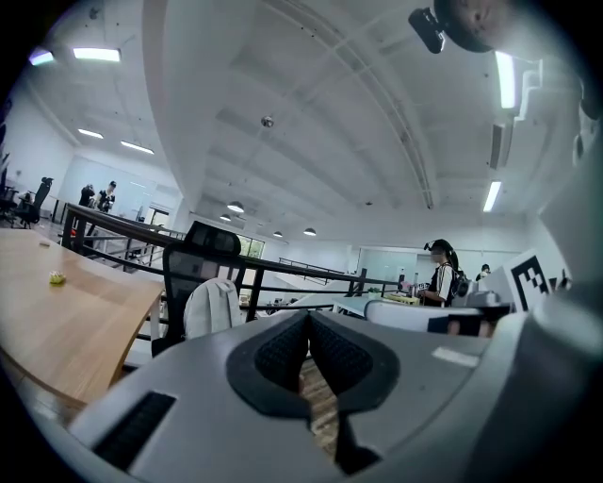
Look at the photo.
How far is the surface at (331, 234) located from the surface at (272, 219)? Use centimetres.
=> Roughly 289.9 centimetres
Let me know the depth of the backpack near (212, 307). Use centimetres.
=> Roughly 51.4 centimetres
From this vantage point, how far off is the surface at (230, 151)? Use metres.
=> Roughly 3.215 metres
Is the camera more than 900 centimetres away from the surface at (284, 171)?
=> No
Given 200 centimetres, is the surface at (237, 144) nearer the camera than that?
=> No
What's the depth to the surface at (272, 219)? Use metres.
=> Roughly 6.825 metres
